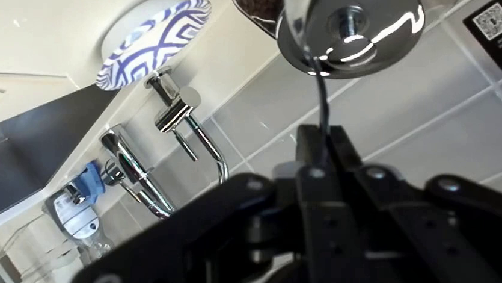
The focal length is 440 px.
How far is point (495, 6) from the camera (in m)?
0.503
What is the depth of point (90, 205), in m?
1.064
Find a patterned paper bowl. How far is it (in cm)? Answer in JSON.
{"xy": [166, 32], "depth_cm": 54.0}
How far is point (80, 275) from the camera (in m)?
0.087
